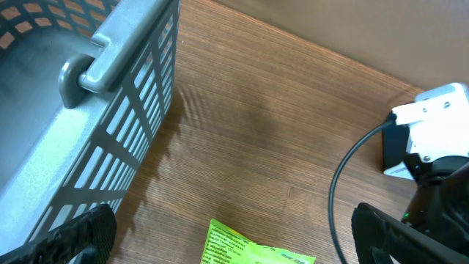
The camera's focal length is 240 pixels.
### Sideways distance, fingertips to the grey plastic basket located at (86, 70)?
Left: 0.074 m

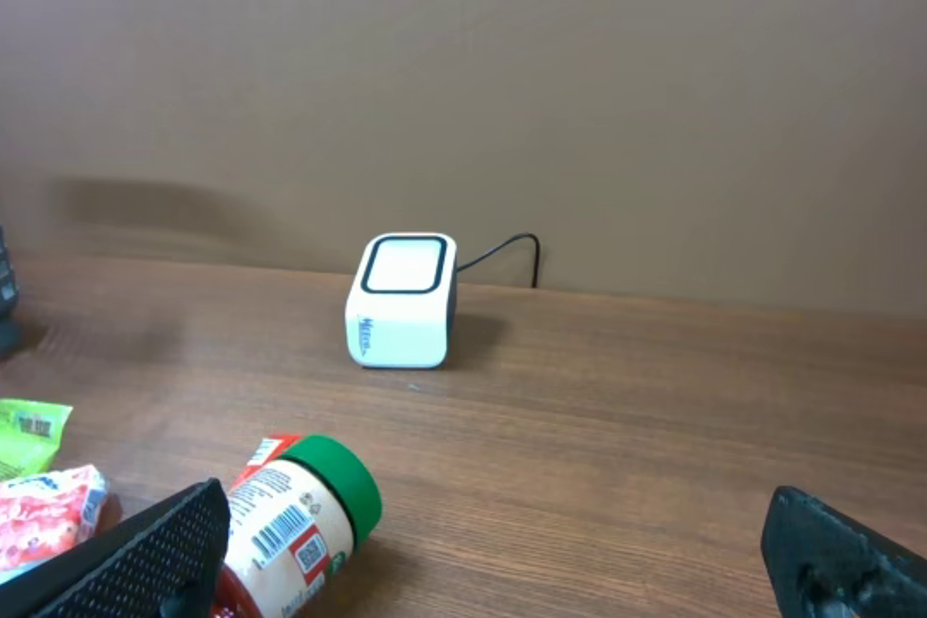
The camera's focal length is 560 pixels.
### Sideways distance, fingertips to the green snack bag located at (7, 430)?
Left: 0.329 m

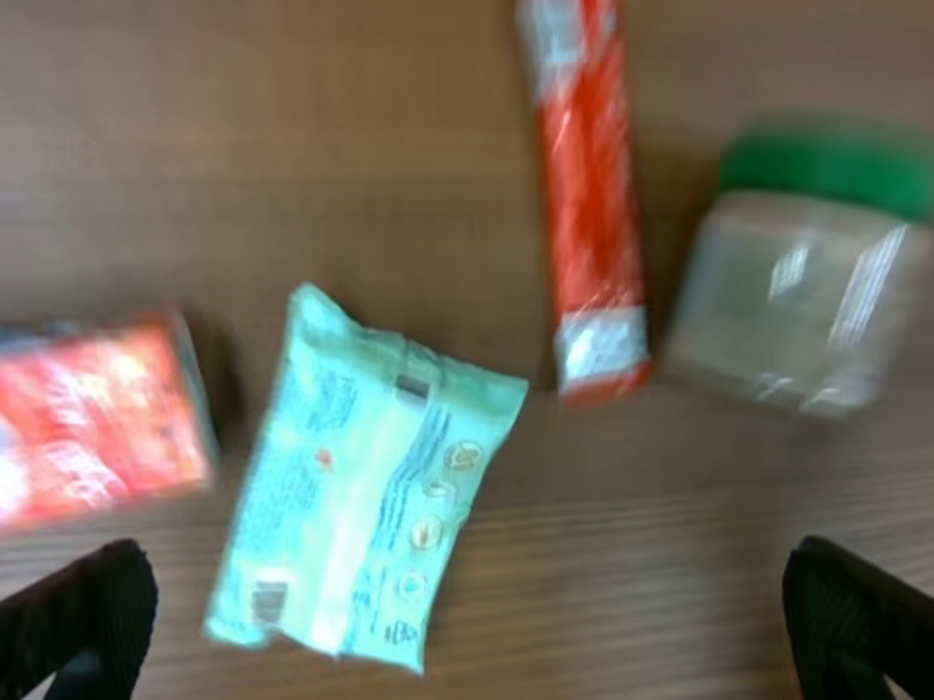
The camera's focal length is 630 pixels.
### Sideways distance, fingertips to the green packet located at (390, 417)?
Left: 0.024 m

